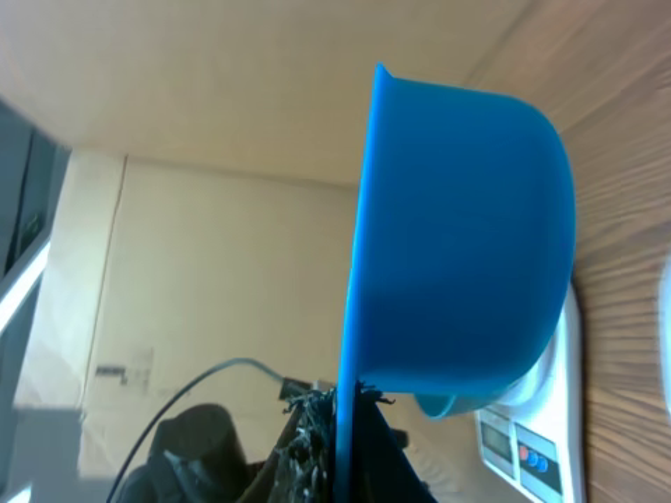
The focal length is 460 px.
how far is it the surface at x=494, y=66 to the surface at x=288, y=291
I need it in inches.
21.5
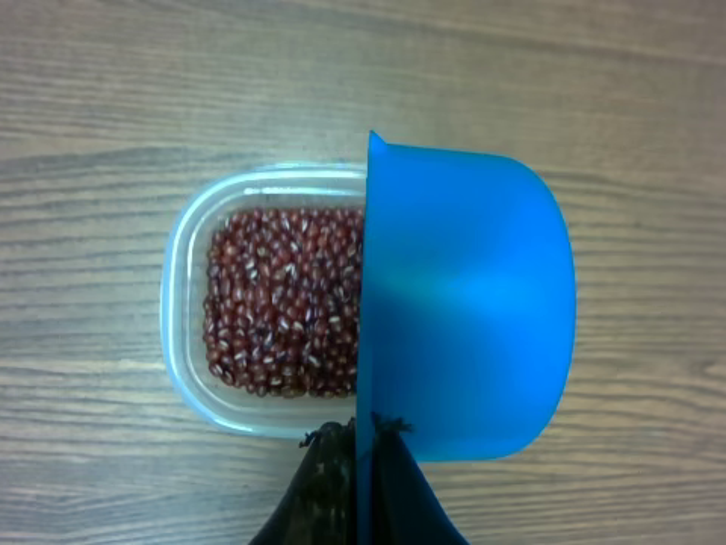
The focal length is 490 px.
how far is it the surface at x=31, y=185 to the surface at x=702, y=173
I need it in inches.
16.2
